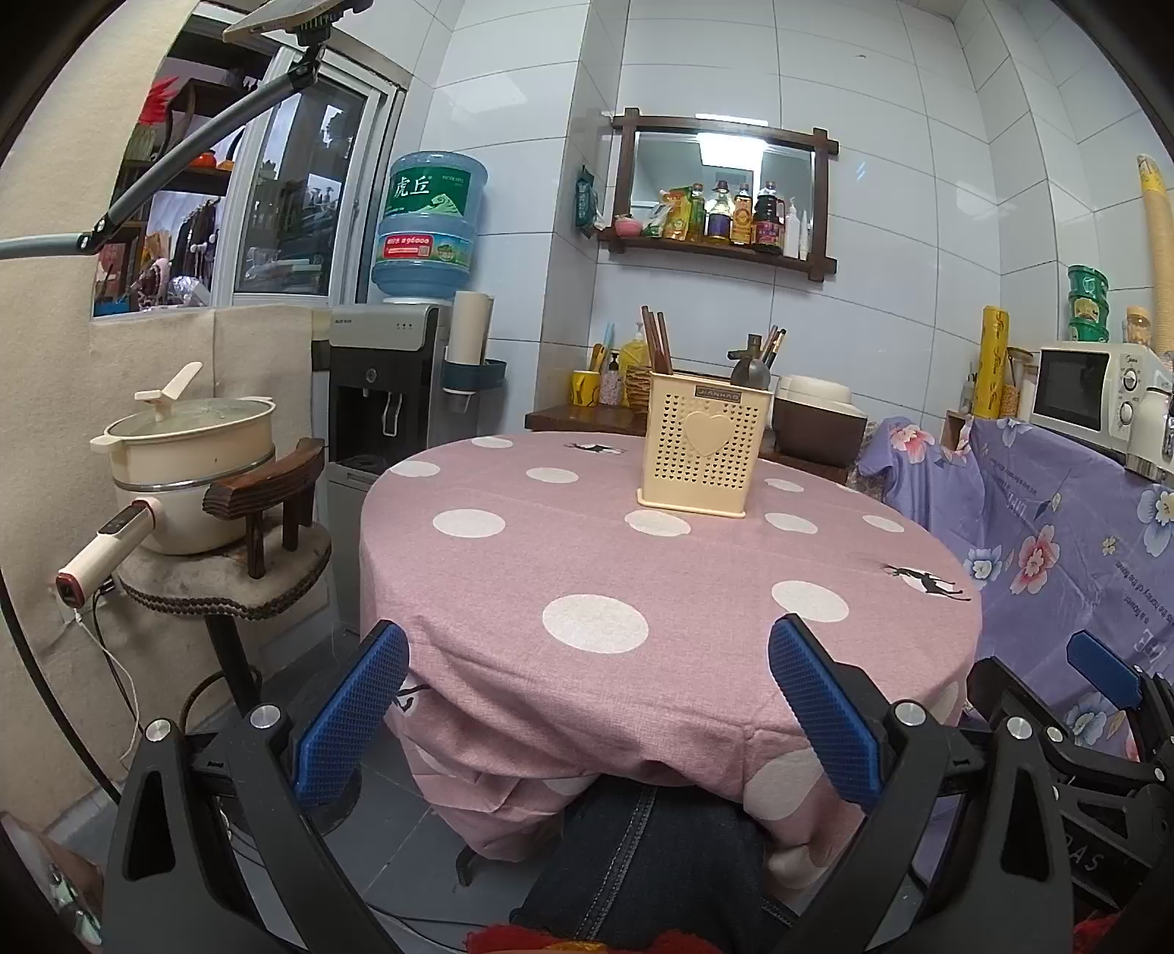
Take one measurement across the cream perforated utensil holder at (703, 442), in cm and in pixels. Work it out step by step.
Physical span ≈ 13.3 cm
Opposite edges: (646, 437), (758, 452)
Apparent span = √((758 − 646)² + (452 − 437)²) = 113 px
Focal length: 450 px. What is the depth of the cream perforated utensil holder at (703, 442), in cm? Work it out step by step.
Depth = focal length × physical span ÷ apparent span = 450 × 13.3 ÷ 113 = 53.0 cm
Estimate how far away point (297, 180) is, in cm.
80.5
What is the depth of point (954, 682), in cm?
23.9
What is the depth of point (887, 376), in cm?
121.6
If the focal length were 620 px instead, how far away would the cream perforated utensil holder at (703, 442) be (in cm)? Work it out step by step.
Depth = focal length × physical span ÷ apparent span = 620 × 13.3 ÷ 113 = 73.0 cm
